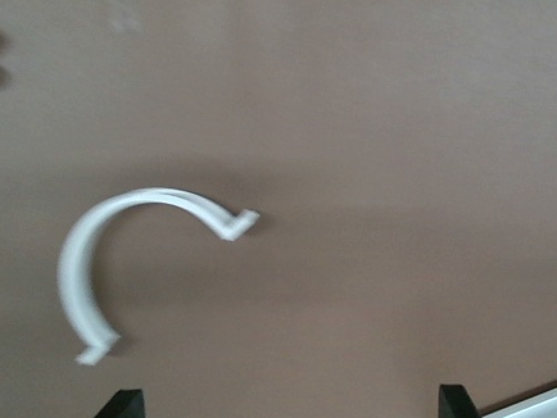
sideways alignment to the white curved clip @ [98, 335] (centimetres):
left by 18.8
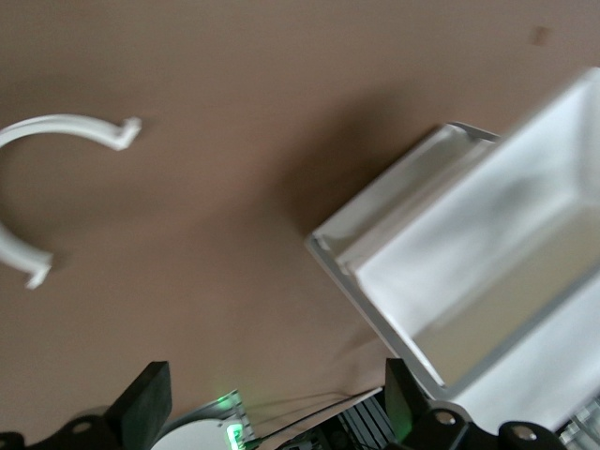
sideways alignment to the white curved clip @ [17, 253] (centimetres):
left by 26.8
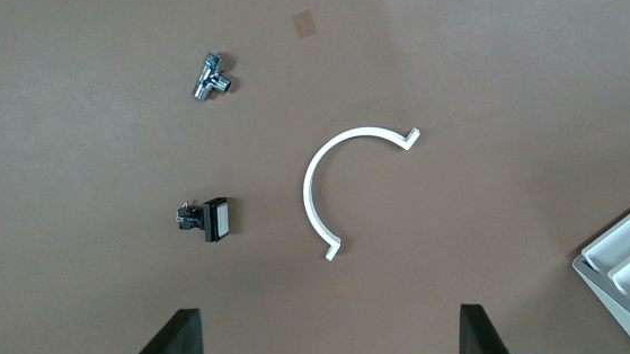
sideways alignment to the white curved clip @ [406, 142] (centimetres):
right by 6.5
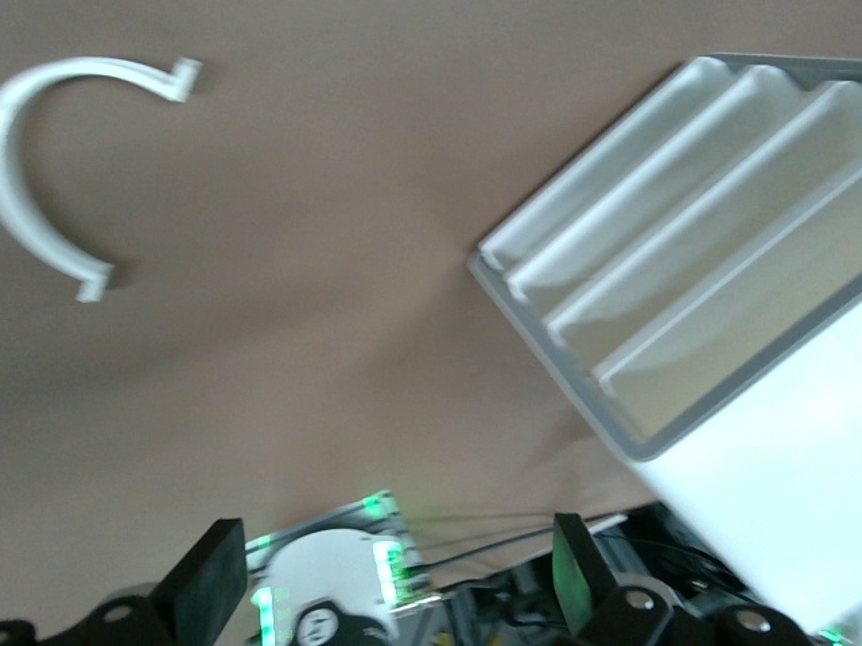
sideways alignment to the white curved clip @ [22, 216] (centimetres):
left by 28.3
